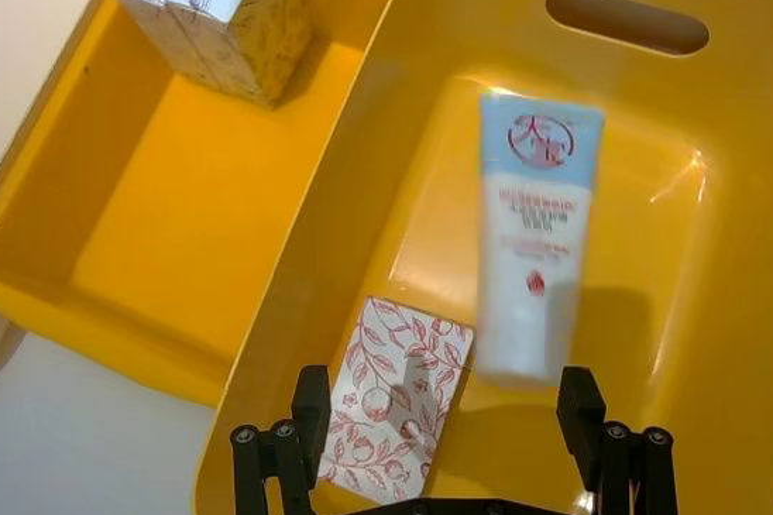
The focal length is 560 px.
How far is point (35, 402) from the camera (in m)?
0.349
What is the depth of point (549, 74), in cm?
33.2
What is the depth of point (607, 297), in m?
0.325
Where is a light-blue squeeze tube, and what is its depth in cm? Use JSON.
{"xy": [535, 236], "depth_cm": 27.0}
